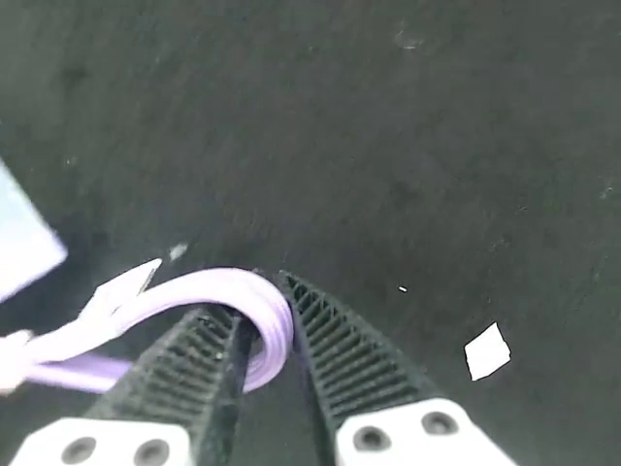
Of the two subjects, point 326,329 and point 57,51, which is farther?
point 57,51

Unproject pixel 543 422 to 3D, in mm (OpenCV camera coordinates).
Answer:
(128, 104, 237)

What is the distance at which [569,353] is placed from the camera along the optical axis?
23.6 cm

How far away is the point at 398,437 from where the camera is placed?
74mm

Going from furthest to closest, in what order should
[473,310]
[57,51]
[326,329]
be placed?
[473,310] → [57,51] → [326,329]

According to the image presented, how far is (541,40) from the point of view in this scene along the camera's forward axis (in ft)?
0.707

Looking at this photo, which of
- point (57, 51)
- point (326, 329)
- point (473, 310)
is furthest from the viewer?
point (473, 310)

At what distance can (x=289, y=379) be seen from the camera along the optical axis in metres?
0.206

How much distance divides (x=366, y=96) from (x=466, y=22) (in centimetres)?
6.0

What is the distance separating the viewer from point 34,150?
0.177 metres

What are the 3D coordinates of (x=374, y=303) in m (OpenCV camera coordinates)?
(0.033, 0.036, 0.211)

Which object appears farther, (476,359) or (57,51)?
(476,359)

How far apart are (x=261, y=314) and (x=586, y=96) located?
0.210 m

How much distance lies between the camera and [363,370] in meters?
0.093

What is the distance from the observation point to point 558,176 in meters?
0.224

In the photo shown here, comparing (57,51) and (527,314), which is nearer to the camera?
(57,51)

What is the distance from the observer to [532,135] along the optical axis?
0.219 m

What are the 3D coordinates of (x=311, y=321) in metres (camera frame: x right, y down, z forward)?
(0.002, 0.023, 0.110)

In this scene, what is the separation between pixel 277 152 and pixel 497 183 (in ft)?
0.361

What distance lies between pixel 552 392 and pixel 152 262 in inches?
8.52

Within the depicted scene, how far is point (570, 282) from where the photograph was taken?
0.232 m

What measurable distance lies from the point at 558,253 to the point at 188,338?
0.664 feet

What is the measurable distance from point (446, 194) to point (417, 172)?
0.061 feet
